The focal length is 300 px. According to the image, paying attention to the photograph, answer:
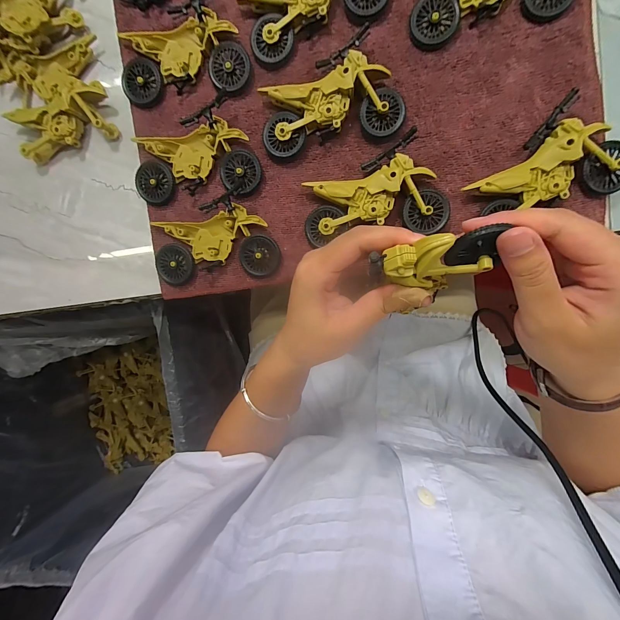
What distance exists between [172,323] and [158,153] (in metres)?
0.23

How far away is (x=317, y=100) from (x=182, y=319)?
340mm

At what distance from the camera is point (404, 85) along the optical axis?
0.25m

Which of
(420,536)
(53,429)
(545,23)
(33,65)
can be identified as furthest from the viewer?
(53,429)

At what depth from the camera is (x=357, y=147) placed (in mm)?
260

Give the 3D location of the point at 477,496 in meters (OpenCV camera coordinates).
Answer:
(0.106, 0.118, 0.189)

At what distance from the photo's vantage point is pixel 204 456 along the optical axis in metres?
0.26

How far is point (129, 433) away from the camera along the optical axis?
2.445ft

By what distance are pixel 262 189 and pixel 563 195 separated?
24.3 cm

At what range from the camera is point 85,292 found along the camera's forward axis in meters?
0.31

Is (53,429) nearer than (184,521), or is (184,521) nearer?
(184,521)

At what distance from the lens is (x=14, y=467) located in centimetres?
55.9

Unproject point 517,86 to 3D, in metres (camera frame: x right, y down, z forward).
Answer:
(0.166, -0.179, 0.240)

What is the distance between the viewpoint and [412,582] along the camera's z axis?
6.03 inches

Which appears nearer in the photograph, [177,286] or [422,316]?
[177,286]

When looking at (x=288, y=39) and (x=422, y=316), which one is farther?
(x=422, y=316)

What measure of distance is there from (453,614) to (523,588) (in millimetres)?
39

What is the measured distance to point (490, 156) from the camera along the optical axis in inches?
9.73

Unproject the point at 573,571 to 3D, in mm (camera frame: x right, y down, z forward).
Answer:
(133, 132, 151)

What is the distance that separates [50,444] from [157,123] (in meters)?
0.71

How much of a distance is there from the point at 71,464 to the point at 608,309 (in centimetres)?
93.4

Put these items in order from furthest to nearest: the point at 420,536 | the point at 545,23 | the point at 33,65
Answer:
the point at 33,65, the point at 545,23, the point at 420,536

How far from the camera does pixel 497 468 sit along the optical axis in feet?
0.69
